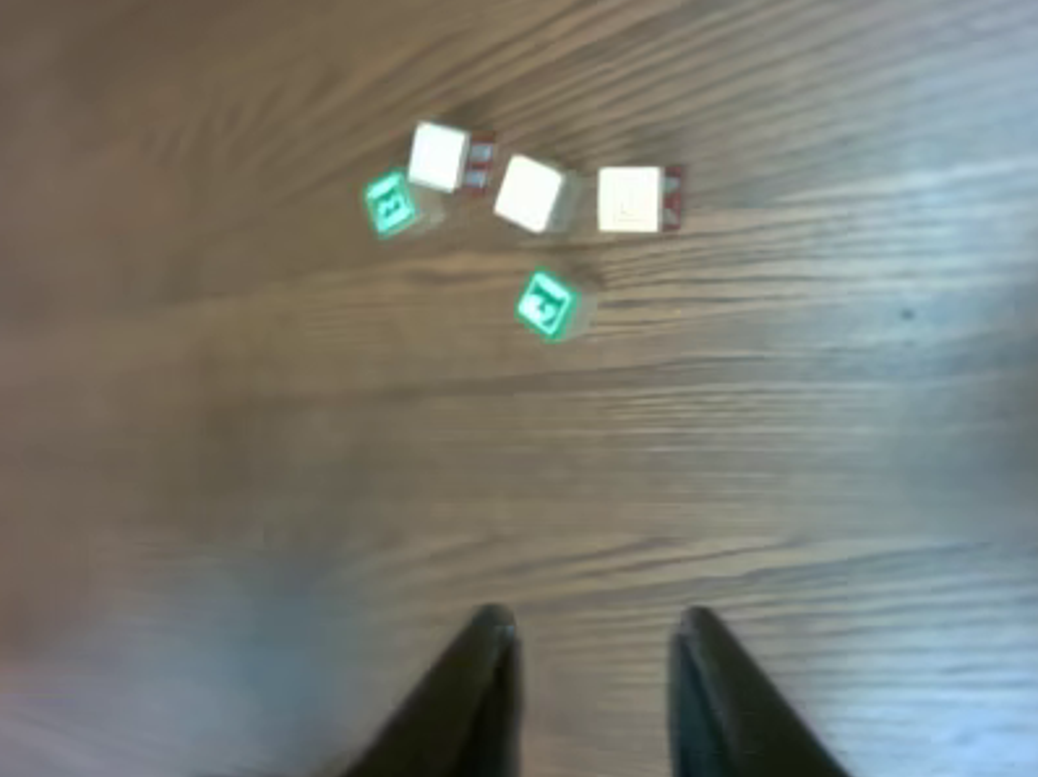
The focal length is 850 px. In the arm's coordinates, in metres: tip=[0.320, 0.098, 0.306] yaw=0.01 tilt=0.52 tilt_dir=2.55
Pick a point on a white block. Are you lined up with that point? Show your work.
White block: pixel (535, 186)
Spot straight below the gripper: (896, 329)
Gap right in the picture ≈ -0.169 m
Gap up in the picture ≈ 0.065 m
Picture right, in the arm's axes = (cos(yaw), sin(yaw)) = (cos(0.01), sin(0.01)) = (1.000, 0.010)
Picture up, in the arm's axes = (-sin(yaw), cos(yaw)) = (-0.010, 1.000)
Move = gap right × picture right + gap up × picture up = -0.169 × (1.000, 0.010) + 0.065 × (-0.010, 1.000) = (-0.170, 0.063) m
Goal = tip + move = (0.320, 0.098) + (-0.170, 0.063) = (0.150, 0.161) m
Distance to move = √((-0.170)² + 0.063²) = 0.181 m
Lined up (within 0.02 m)? 0.181 ≥ 0.02, so no
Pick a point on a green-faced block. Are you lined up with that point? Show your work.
Green-faced block: pixel (548, 306)
Spot straight below the gripper: (896, 329)
Gap right in the picture ≈ -0.162 m
Gap up in the picture ≈ 0.006 m
Picture right, in the arm's axes = (cos(yaw), sin(yaw)) = (cos(0.01), sin(0.01)) = (1.000, 0.010)
Picture up, in the arm's axes = (-sin(yaw), cos(yaw)) = (-0.010, 1.000)
Move = gap right × picture right + gap up × picture up = -0.162 × (1.000, 0.010) + 0.006 × (-0.010, 1.000) = (-0.162, 0.004) m
Goal = tip + move = (0.320, 0.098) + (-0.162, 0.004) = (0.158, 0.102) m
Distance to move = √((-0.162)² + 0.004²) = 0.162 m
Lined up (within 0.02 m)? 0.162 ≥ 0.02, so no
